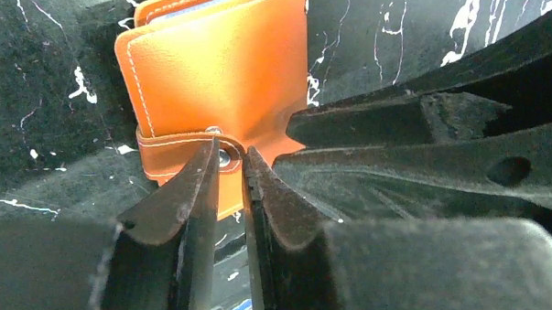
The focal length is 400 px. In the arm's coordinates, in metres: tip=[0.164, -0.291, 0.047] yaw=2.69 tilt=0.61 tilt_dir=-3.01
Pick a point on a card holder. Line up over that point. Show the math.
Card holder: pixel (211, 52)
Where the gripper would land: (220, 140)
Error right in the picture ≈ -0.001 m
Error up in the picture ≈ 0.036 m
Picture right, in the arm's axes = (cos(yaw), sin(yaw)) = (cos(2.69), sin(2.69)) = (-0.900, 0.436)
Picture up, in the arm's axes = (-sin(yaw), cos(yaw)) = (-0.436, -0.900)
Move = error right · picture right + error up · picture up = -0.001 · (-0.900, 0.436) + 0.036 · (-0.436, -0.900) = (-0.015, -0.033) m
Goal = tip + move = (0.164, -0.291) + (-0.015, -0.033) = (0.149, -0.324) m
Length of the move = √((-0.015)² + (-0.033)²) = 0.036 m
Lined up to begin with (within 0.02 m)? 0.036 ≥ 0.02, so no
